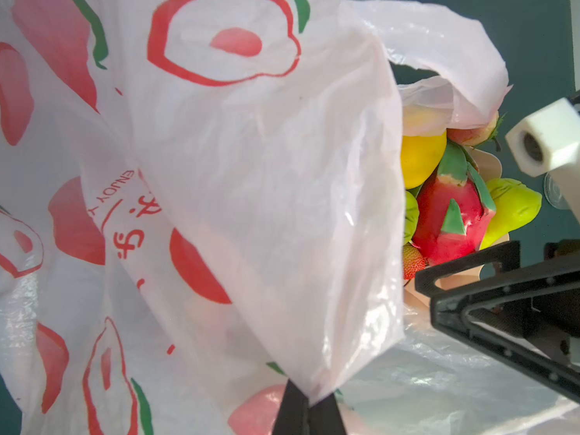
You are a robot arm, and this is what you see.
To pick up the dragon fruit, how wide is it across?
Options: 4.0 cm | 8.3 cm | 2.0 cm
Answer: 8.3 cm
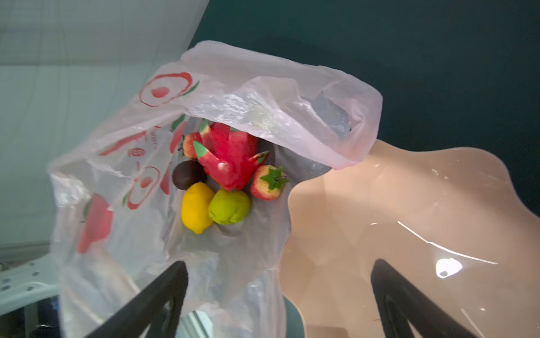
To pick up the green fruit @ [229, 206], how wide is it across?
Options: 2.7 cm | 6.5 cm | 4.2 cm | 10.3 cm
Answer: 6.5 cm
